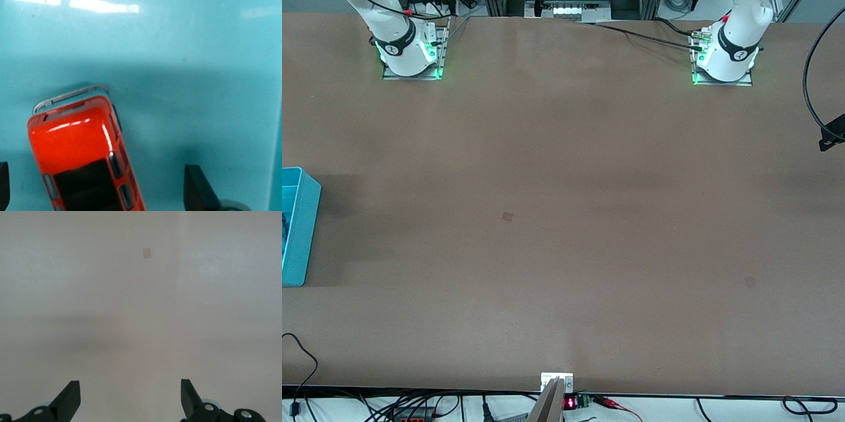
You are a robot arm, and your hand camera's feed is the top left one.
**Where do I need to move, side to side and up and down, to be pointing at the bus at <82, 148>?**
Left 0.007m, then up 0.019m

